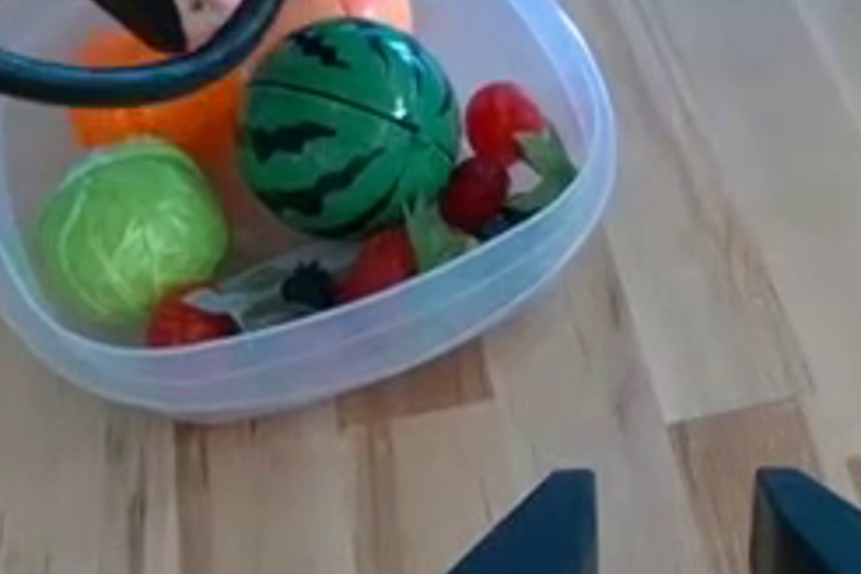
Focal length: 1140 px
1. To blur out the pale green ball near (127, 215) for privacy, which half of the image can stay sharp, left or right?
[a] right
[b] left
[a] right
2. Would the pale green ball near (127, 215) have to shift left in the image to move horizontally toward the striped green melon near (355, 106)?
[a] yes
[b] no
[b] no
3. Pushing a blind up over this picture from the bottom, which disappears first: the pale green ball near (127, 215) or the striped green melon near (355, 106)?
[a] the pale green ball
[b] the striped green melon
[a] the pale green ball
